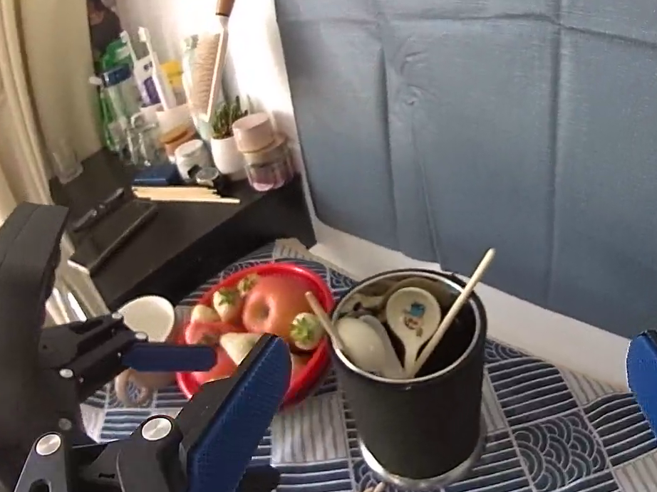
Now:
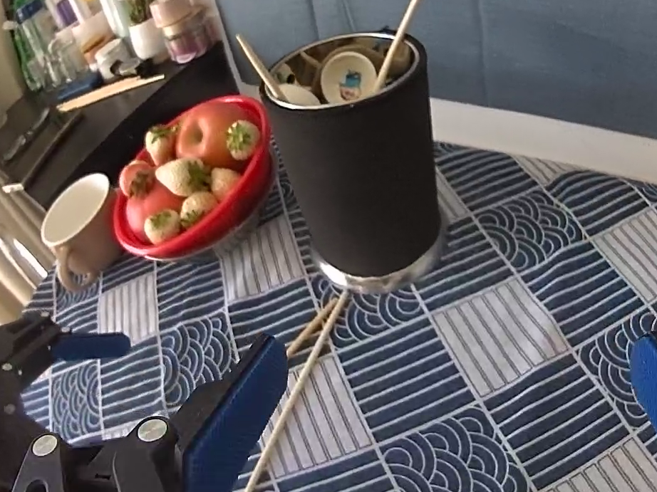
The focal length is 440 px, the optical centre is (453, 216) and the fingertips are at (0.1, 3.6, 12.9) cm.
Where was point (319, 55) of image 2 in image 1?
[387, 284]
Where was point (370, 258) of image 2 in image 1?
[408, 463]
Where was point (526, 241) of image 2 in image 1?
[553, 464]
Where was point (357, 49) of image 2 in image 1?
[424, 286]
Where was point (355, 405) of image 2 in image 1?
out of view
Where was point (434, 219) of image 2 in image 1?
[473, 434]
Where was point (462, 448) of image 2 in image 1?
out of view
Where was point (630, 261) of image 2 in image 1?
out of view
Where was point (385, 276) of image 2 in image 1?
[419, 480]
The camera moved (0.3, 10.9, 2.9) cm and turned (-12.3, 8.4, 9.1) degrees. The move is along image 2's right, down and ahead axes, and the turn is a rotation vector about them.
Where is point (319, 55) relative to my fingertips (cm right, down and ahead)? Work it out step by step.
In image 1: (387, 284)
Lens distortion: too large to triangulate
Depth by eye ≈ 28.7 cm
Right of the camera ≈ -9.5 cm
Down from the camera ≈ -11.5 cm
From the fingertips = (right, down, depth) - fingertips = (-9.5, -11.5, 28.7) - (0.1, 3.6, 12.9) = (-9.6, -15.1, 15.8) cm
Would closing now pinch that exact spot? no
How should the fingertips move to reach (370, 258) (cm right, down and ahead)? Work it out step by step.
In image 1: (408, 463)
Lens distortion: too large to triangulate
Depth by eye ≈ 30.9 cm
Right of the camera ≈ -6.0 cm
Down from the camera ≈ 3.0 cm
From the fingertips = (right, down, depth) - fingertips = (-6.0, 3.0, 30.9) - (0.1, 3.6, 12.9) = (-6.1, -0.6, 18.0) cm
Would closing now pinch that exact spot? no
